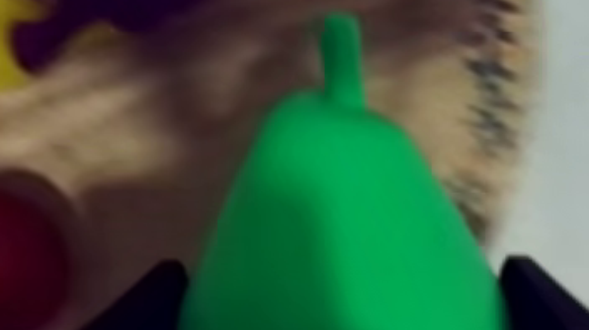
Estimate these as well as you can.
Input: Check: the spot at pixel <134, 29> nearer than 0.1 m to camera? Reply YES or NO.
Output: NO
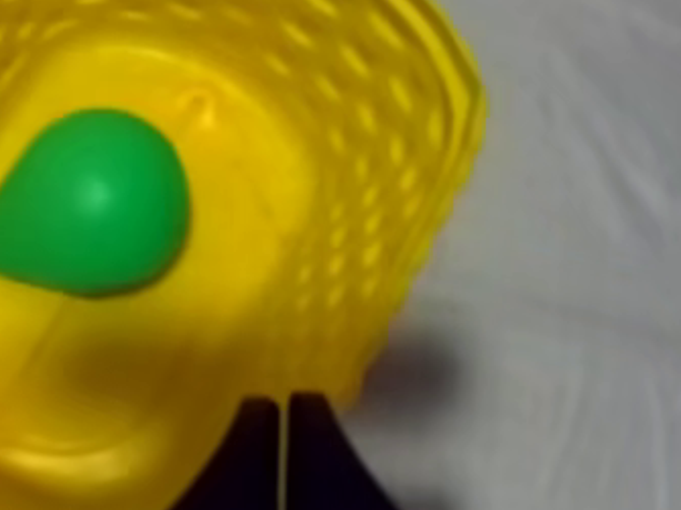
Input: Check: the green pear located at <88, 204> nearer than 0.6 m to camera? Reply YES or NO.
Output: YES
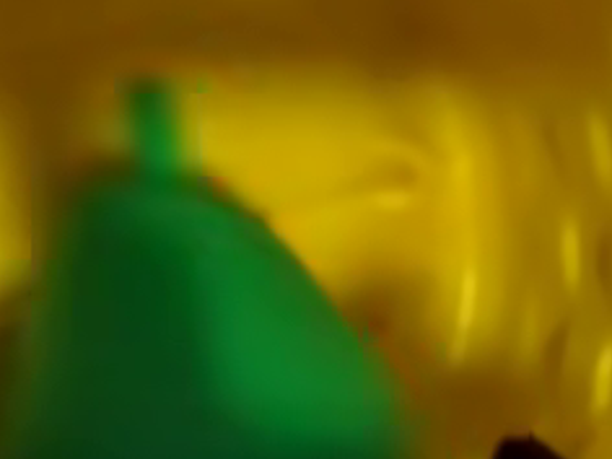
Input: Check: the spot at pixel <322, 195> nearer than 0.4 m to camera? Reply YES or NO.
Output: YES
